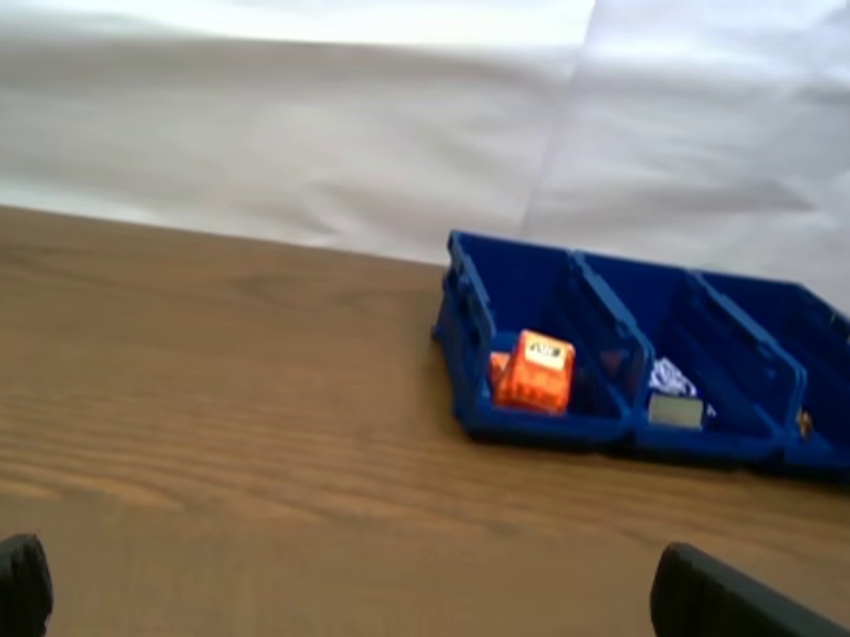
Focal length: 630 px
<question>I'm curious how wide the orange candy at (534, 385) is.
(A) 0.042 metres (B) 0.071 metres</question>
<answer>(A) 0.042 metres</answer>
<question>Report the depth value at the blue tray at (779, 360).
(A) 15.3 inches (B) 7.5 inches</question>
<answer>(A) 15.3 inches</answer>
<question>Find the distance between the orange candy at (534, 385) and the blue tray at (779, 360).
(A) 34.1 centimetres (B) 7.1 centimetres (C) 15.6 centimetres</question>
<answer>(C) 15.6 centimetres</answer>
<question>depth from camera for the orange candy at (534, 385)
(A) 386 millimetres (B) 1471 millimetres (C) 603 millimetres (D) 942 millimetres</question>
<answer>(A) 386 millimetres</answer>
